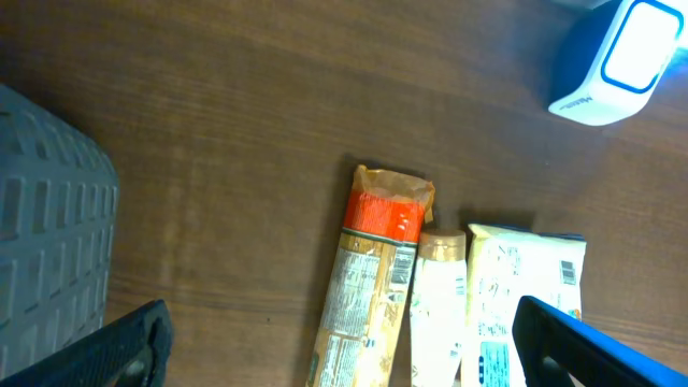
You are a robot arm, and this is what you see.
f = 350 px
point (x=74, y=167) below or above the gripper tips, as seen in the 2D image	above
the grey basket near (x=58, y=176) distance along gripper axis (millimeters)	101
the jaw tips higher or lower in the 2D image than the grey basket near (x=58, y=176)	lower
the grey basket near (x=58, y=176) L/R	left
